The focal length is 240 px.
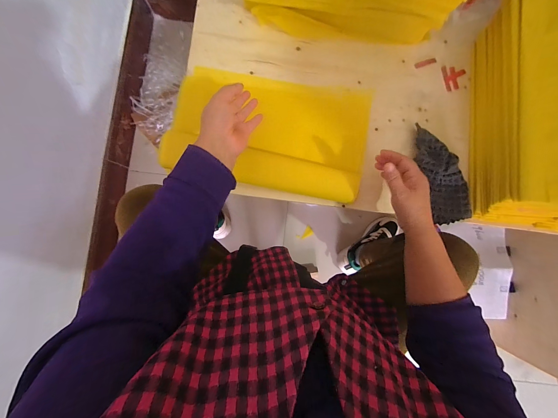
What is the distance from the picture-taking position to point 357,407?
190 millimetres

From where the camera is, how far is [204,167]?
0.980ft

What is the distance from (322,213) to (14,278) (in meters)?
0.853

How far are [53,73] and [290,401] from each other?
0.834 m

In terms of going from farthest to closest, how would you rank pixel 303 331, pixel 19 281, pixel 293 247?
pixel 293 247 > pixel 19 281 > pixel 303 331

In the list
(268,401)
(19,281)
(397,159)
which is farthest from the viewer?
(19,281)

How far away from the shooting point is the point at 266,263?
0.396m

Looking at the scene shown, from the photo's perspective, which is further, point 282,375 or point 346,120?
point 346,120

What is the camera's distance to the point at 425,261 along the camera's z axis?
0.345 metres

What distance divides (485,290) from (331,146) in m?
0.750

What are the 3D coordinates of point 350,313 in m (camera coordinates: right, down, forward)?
(0.086, 0.126, 0.284)

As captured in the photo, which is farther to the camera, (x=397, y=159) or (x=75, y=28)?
(x=75, y=28)

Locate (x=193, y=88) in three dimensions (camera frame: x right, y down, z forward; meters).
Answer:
(-0.165, -0.231, 0.454)

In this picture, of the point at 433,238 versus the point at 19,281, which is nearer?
the point at 433,238

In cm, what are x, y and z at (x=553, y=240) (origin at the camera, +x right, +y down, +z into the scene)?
(75.8, 8.7, 65.2)

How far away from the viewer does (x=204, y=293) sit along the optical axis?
385 mm

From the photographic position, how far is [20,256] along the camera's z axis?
1.828ft

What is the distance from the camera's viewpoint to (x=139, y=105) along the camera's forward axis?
0.863 metres

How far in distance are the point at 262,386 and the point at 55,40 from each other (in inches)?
33.46

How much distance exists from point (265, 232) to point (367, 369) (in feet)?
2.234

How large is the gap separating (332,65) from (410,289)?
440 mm

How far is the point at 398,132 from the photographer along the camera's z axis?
467mm

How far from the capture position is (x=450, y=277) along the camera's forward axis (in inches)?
12.91
